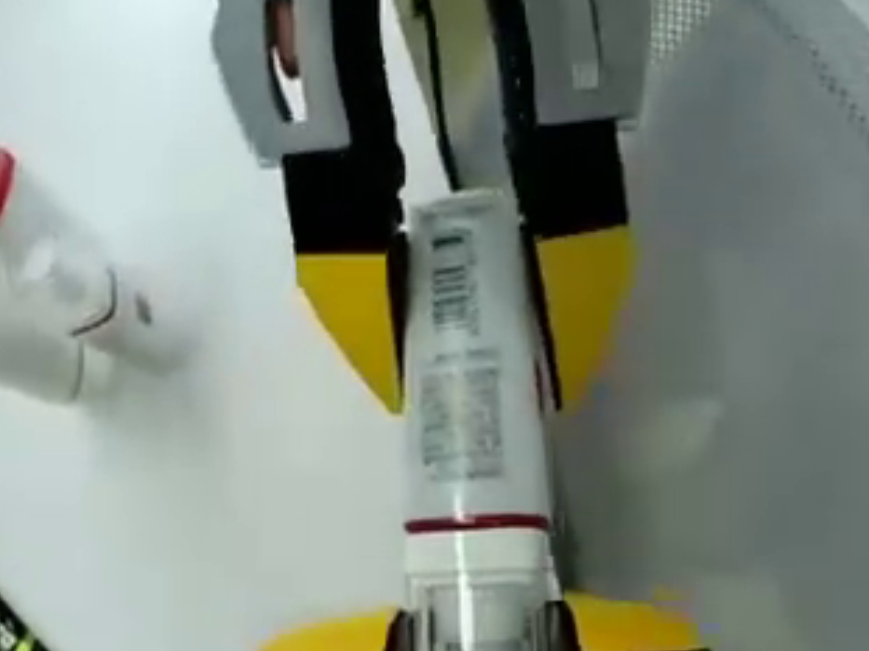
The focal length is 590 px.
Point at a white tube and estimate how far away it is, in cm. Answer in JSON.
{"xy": [482, 585], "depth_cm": 10.3}
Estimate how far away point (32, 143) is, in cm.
34.8
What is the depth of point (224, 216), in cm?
32.7
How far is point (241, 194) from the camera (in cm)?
33.2
